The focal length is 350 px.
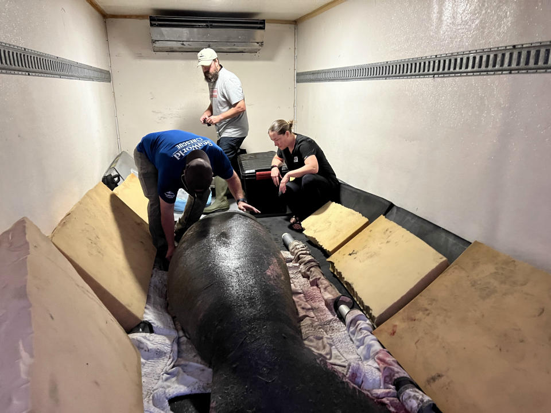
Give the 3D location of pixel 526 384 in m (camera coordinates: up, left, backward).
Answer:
(-0.67, -0.94, -1.33)

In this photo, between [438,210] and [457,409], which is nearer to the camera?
[457,409]

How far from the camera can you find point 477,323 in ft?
5.25

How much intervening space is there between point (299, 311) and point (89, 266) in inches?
45.4

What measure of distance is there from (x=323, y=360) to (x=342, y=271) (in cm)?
122

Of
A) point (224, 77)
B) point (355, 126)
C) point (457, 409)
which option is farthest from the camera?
point (224, 77)

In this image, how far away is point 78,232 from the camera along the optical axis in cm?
204

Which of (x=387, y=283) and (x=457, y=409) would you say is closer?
(x=457, y=409)

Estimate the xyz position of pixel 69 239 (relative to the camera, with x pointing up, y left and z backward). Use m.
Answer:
(-0.18, 1.10, -1.90)

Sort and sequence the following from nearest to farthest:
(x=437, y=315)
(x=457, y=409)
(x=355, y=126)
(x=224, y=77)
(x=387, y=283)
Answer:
(x=457, y=409) < (x=437, y=315) < (x=387, y=283) < (x=355, y=126) < (x=224, y=77)

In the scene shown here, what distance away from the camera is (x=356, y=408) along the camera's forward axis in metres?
1.06

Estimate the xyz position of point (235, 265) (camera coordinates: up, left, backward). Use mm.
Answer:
(-266, 183, -1604)

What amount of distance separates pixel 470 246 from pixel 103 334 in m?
1.83

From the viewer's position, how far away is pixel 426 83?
92.1 inches

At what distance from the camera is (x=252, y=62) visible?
5031 millimetres

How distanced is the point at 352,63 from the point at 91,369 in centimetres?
327

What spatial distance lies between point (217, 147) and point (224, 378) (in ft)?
4.98

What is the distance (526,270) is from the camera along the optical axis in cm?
164

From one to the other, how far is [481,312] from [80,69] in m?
3.45

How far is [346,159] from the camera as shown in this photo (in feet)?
11.9

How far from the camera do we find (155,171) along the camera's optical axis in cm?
263

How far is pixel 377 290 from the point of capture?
2100 mm
